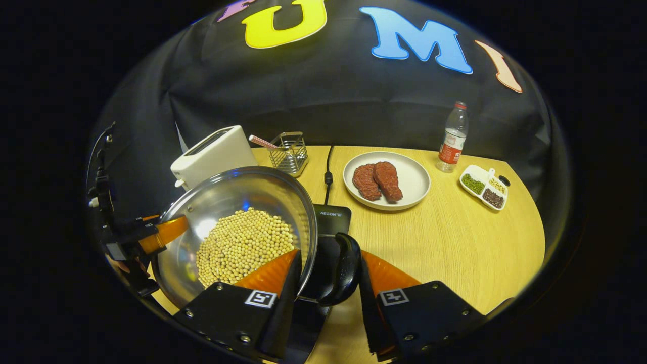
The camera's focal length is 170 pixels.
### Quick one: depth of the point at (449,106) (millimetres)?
329mm from the camera.

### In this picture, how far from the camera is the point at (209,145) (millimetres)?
Roughly 258mm.

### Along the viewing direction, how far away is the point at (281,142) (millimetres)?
464mm or so.

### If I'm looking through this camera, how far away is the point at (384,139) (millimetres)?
Roughly 482mm.

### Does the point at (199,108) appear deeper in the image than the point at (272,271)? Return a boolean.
true

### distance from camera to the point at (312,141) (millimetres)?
That's 546mm.

